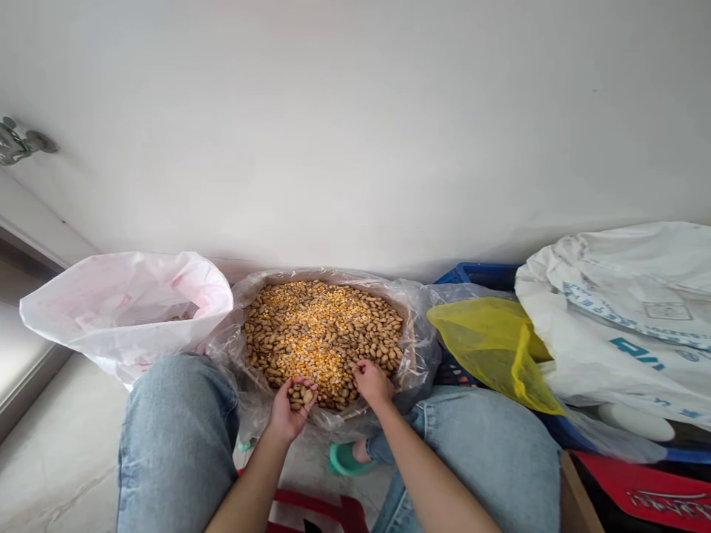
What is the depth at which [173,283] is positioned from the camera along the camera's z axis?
1.892 ft

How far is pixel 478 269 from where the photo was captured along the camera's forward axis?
74.4 centimetres

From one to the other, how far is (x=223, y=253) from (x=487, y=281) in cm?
75.3

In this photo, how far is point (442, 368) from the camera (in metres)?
0.73

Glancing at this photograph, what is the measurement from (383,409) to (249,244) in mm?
554

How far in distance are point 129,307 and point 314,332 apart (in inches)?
25.05

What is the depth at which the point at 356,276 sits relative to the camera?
74.7 centimetres

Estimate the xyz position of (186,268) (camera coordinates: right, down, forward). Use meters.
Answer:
(-0.464, 0.010, 0.547)

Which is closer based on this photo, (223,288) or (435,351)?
(223,288)

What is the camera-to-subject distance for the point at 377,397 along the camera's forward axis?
0.46 meters

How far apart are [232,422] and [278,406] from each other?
0.08 metres

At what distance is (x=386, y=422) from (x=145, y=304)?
80.7 centimetres

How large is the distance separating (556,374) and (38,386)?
4.037 ft

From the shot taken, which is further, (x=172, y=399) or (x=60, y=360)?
(x=60, y=360)

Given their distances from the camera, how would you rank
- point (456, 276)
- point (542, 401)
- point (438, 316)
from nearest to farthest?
point (542, 401)
point (438, 316)
point (456, 276)

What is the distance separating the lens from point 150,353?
36.2 centimetres

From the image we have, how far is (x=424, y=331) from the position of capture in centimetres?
64.4

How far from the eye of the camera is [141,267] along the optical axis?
46.5 cm

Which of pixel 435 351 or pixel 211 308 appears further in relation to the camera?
pixel 435 351

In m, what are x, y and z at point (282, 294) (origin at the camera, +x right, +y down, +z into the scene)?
(-0.222, 0.115, 0.686)

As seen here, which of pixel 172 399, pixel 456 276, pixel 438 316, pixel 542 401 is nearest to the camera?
pixel 172 399

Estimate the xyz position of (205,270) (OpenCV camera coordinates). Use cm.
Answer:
(-38.6, 1.4, 52.5)

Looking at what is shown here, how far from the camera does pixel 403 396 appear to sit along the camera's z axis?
0.54 meters
